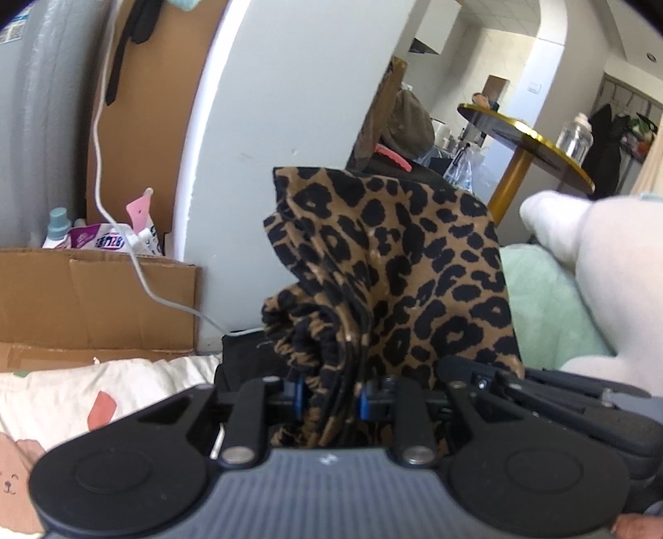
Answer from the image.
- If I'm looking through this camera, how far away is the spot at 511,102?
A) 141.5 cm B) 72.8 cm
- A)
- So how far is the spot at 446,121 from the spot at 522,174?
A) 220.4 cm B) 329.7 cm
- A)
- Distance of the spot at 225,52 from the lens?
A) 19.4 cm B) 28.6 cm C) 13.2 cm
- B)
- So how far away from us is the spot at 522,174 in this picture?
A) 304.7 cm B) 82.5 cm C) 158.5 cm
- B)
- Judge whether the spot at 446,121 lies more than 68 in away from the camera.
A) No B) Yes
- B)
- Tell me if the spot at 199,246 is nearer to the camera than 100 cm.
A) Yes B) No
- A)
